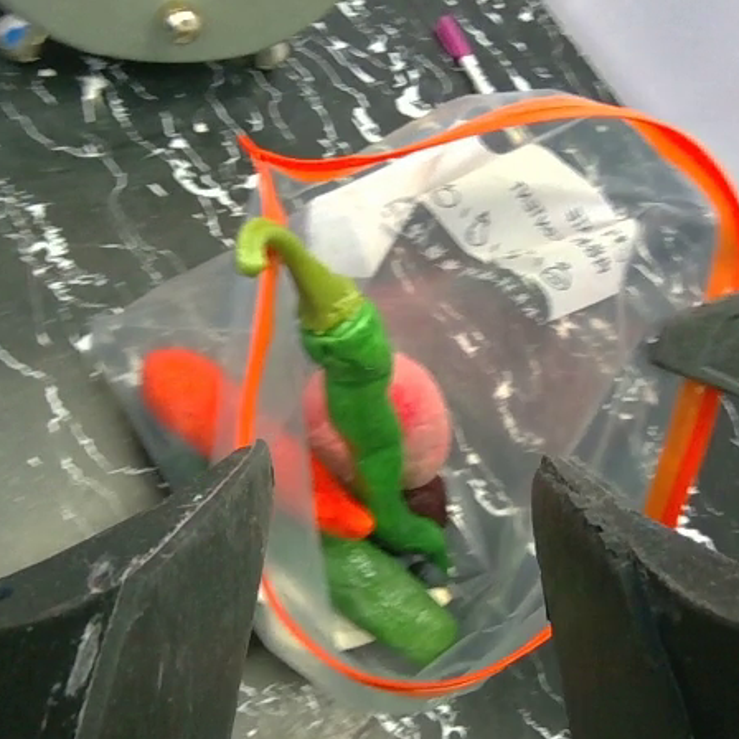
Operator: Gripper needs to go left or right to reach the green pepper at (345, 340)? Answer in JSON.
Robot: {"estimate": "left"}
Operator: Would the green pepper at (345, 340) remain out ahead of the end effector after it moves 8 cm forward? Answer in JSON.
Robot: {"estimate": false}
